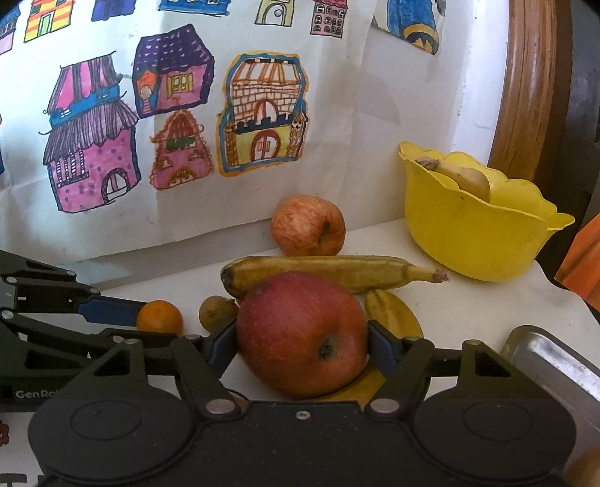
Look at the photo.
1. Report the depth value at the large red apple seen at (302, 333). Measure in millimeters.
108
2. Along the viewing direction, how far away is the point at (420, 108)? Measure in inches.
11.8
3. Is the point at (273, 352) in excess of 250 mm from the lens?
No.
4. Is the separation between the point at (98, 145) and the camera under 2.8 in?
No.
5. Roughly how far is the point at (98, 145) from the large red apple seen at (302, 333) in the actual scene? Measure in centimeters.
18.3
